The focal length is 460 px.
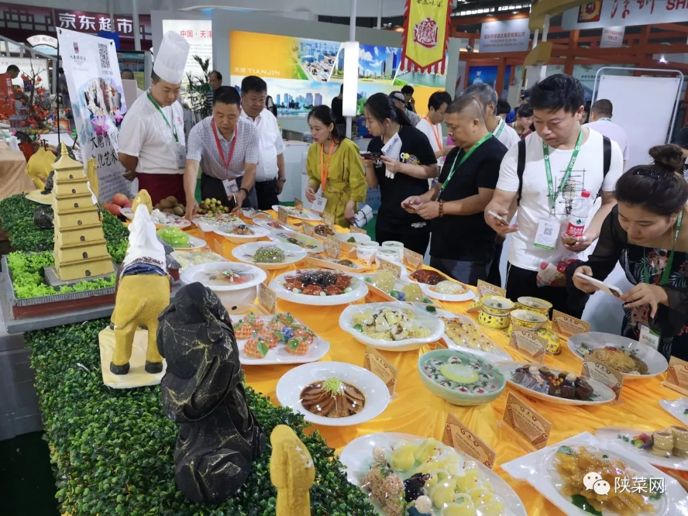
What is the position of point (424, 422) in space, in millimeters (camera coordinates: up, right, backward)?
(-484, 237, -1365)

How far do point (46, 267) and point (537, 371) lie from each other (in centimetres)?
184

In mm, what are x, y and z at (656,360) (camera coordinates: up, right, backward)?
(-375, 1146, -1704)

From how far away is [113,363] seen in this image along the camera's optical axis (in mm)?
1283

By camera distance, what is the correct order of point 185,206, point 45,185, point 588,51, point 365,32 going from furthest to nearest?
1. point 588,51
2. point 365,32
3. point 185,206
4. point 45,185

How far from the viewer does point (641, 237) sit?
1.74m

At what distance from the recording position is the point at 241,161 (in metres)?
3.48

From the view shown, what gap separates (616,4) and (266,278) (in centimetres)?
738

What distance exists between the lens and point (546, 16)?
261 inches

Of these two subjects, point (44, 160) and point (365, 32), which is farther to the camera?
point (365, 32)

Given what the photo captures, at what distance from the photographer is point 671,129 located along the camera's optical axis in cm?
591

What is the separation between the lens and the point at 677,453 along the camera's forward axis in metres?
1.25

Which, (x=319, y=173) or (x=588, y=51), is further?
(x=588, y=51)

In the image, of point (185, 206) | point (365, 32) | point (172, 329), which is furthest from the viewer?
point (365, 32)

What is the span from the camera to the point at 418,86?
10.9m

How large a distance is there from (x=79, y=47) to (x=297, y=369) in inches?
103

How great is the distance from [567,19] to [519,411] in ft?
25.9

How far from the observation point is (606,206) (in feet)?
7.38

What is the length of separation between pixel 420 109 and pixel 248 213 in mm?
8726

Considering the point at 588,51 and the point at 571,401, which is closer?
the point at 571,401

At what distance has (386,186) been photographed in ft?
11.1

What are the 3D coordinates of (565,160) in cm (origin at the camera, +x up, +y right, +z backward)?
(45, 103, -216)

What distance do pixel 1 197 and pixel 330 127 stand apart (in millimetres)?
2596
